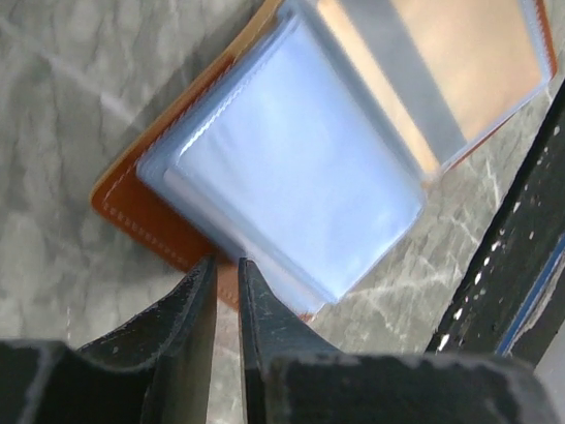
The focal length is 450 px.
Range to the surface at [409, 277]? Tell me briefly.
About 21.7 cm.
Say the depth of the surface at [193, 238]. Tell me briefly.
14.5 cm or so.
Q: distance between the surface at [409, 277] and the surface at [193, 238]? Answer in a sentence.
That's roughly 11.7 cm.
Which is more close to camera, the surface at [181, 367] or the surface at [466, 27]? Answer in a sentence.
The surface at [181, 367] is closer to the camera.
